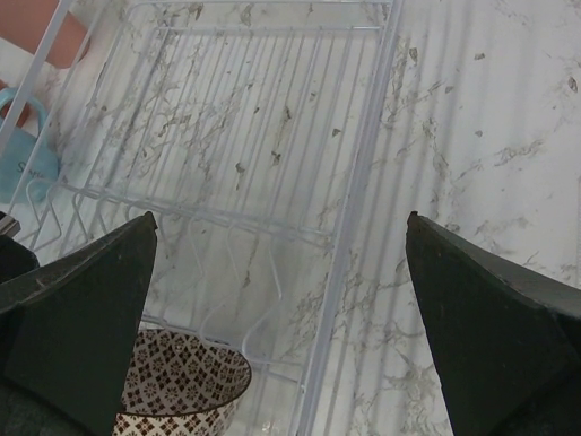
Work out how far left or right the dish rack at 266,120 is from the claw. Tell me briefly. Around 1.5 cm to the left.
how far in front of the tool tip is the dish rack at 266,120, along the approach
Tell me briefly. Roughly 22.7 cm ahead of the tips.
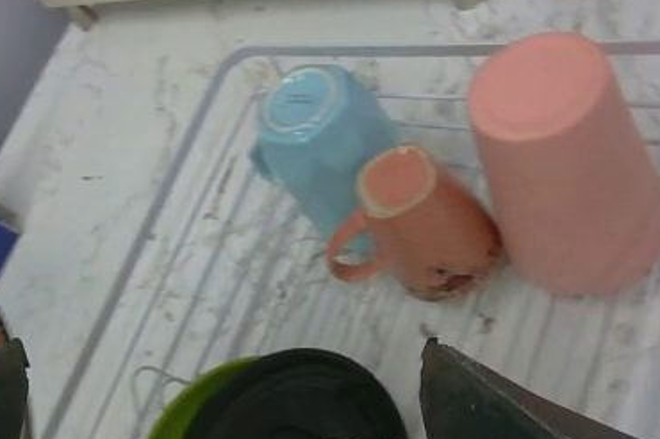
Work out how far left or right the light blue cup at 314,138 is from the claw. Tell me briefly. Around 5.1 cm to the right.
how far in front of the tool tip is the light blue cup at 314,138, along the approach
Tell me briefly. Roughly 22.6 cm ahead of the tips.
